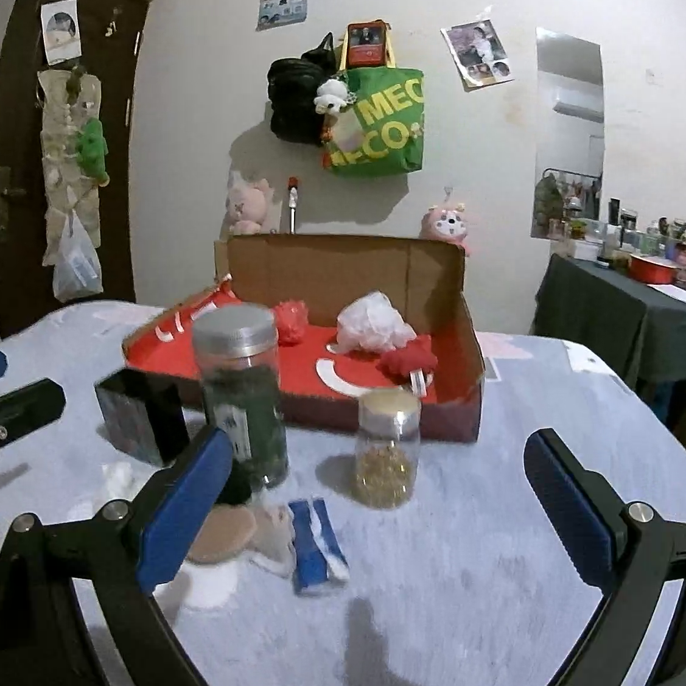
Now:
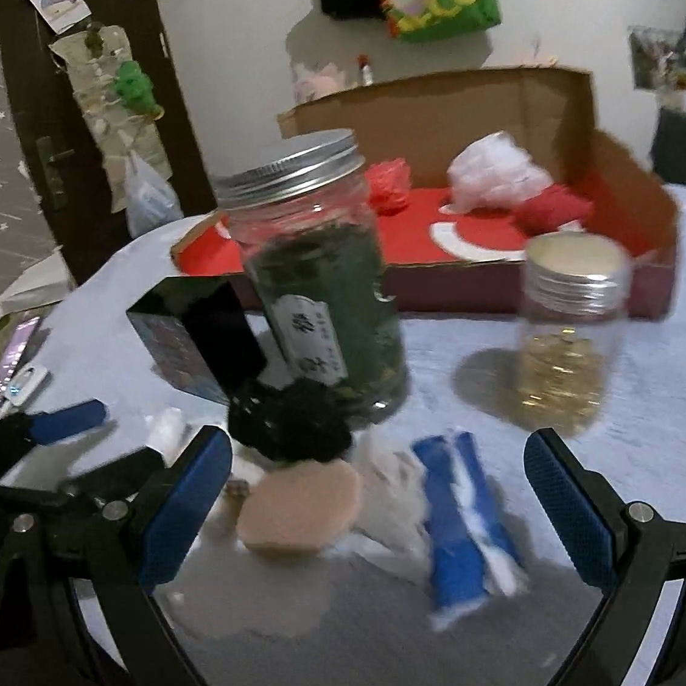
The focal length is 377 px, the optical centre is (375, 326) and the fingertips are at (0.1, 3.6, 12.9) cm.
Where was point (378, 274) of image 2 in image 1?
[277, 400]
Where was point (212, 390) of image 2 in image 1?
[152, 455]
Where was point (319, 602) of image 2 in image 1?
[227, 586]
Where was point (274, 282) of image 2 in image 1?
[217, 394]
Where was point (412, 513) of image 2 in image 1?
[285, 537]
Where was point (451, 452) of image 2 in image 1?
[310, 507]
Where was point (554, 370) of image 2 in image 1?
[379, 468]
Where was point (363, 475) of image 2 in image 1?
[256, 515]
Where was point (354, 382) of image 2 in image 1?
[255, 461]
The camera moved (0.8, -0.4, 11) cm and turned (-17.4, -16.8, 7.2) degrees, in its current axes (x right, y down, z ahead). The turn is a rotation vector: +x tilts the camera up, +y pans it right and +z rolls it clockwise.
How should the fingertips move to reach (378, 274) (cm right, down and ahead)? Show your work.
Match in image 1: (277, 400)
Lens distortion: too large to triangulate
Depth by eye: about 14.4 cm
Right of the camera = (x - centre x) * depth / focal length = (378 - 375) * 14.4 / 377 = 0.1 cm
Down from the camera = (y - centre y) * depth / focal length = (274 - 326) * 14.4 / 377 = -2.0 cm
From the fingertips = (right, down, depth) - fingertips = (0.1, -2.0, 14.4) - (0.1, 3.6, 12.9) = (0.0, -5.6, 1.5) cm
Is that point where the fingertips would close? no
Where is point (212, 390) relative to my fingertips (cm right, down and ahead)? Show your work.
Match in image 1: (152, 455)
Lens distortion: too large to triangulate
Depth by eye: about 20.4 cm
Right of the camera: about -9.6 cm
Down from the camera: about 3.7 cm
From the fingertips = (right, down, depth) - fingertips = (-9.6, 3.7, 20.4) - (0.1, 3.6, 12.9) = (-9.7, 0.1, 7.5) cm
Is that point where the fingertips would close? no
